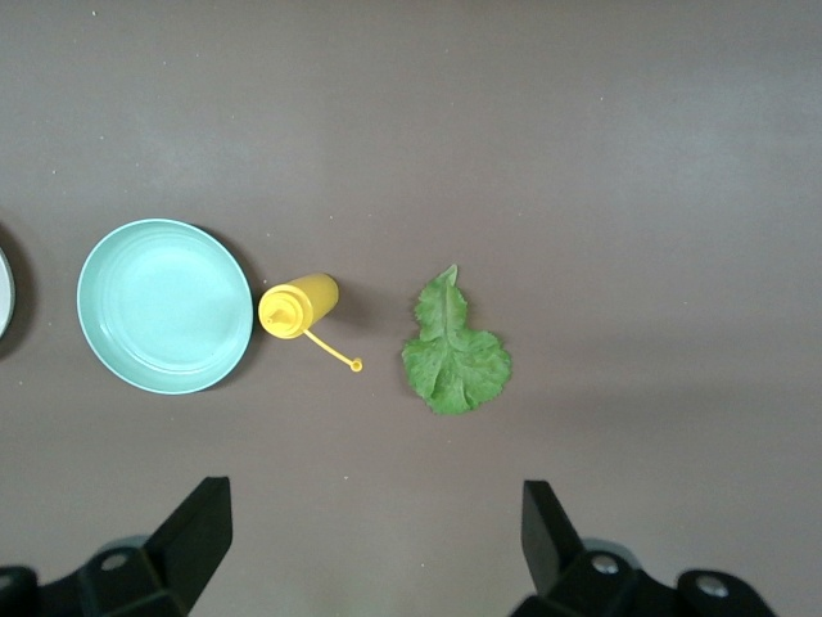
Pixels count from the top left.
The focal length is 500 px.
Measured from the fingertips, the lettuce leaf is 15.7 in away.
